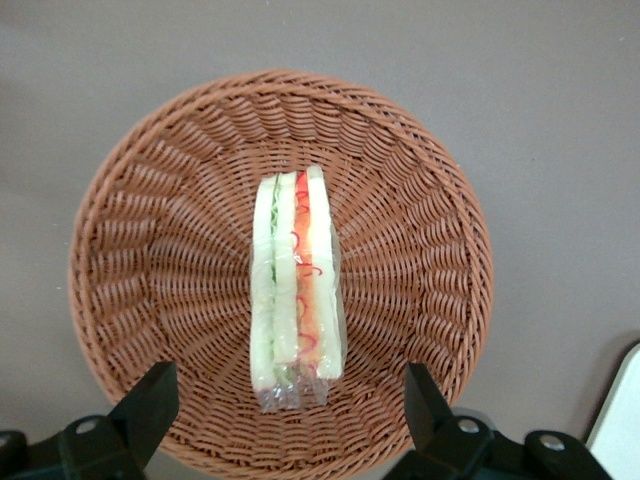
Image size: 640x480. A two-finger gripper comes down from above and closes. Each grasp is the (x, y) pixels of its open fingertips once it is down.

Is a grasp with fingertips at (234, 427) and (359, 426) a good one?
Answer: No

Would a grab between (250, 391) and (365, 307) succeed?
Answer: Yes

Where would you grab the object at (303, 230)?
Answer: [[231, 322], [360, 322]]

